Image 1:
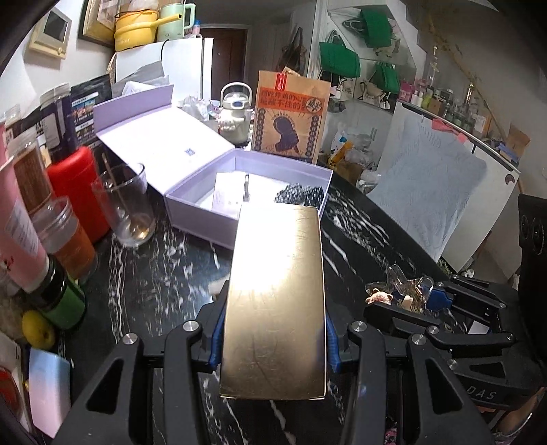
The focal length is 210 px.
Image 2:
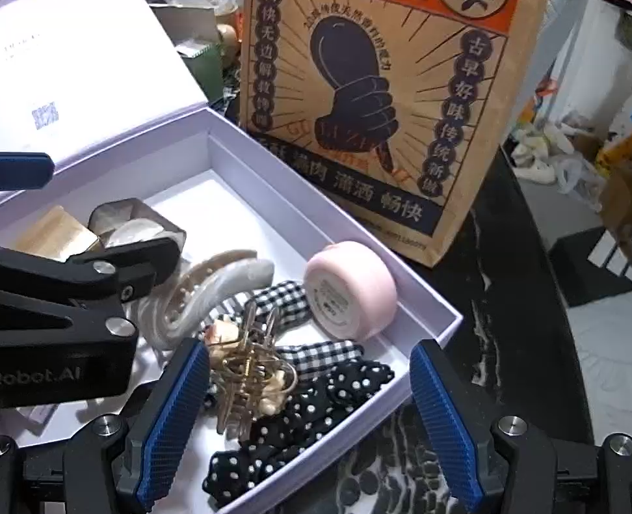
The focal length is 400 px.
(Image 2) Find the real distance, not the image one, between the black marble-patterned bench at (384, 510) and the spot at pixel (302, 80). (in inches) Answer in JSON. {"answer_in": 9.1}
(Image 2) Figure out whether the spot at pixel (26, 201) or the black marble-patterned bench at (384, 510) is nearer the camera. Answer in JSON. {"answer": "black marble-patterned bench at (384, 510)"}
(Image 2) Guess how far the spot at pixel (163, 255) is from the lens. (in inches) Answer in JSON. {"answer_in": 5.5}
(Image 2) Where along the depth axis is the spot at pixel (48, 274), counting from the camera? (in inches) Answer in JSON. {"answer_in": 3.4}
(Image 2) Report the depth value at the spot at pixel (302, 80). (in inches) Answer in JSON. {"answer_in": 8.4}
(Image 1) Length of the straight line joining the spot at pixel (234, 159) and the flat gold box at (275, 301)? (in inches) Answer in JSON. {"answer_in": 16.5}
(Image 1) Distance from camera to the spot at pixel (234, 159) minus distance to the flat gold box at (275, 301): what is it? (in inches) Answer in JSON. {"answer_in": 14.2}
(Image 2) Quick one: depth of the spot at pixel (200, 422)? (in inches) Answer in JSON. {"answer_in": 7.1}
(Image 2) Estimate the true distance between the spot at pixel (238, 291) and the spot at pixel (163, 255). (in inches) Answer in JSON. {"answer_in": 2.6}
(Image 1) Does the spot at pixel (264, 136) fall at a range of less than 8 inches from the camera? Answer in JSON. {"answer": false}
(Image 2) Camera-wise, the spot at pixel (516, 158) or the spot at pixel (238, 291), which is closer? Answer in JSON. {"answer": "spot at pixel (238, 291)"}
